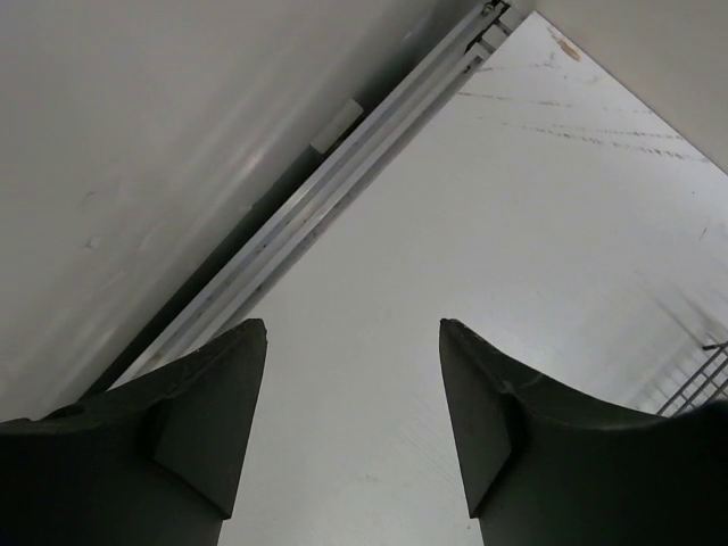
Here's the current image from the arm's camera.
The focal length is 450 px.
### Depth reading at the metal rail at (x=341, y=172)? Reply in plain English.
461 mm from the camera.

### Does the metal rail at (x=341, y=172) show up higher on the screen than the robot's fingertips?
Yes.

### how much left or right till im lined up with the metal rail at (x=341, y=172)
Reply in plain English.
Something like 19 mm to the left.

